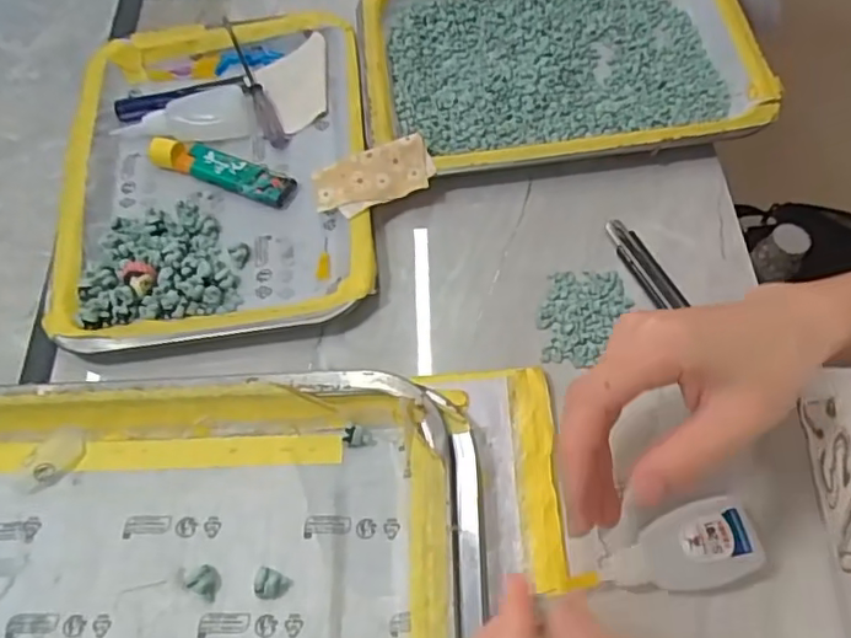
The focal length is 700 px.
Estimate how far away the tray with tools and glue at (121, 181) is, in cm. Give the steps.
Edges: (208, 26), (208, 340)
Real span ≈ 20.9 cm
Span in the image = 340 - 26 = 314 px
Distance = focal length · real span / span in the image = 700 · 20.9 / 314 = 46.6 cm
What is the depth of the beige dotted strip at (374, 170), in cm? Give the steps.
Edges: (317, 200), (431, 156)
Real span ≈ 7.4 cm
Span in the image = √((431 - 317)² + (200 - 156)²) = 122 px
Distance = focal length · real span / span in the image = 700 · 7.4 / 122 = 42.5 cm
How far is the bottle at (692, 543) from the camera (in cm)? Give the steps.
Edges: (603, 580), (753, 527)
Real span ≈ 7.3 cm
Span in the image = √((753 - 603)² + (580 - 527)²) = 159 px
Distance = focal length · real span / span in the image = 700 · 7.3 / 159 = 32.1 cm
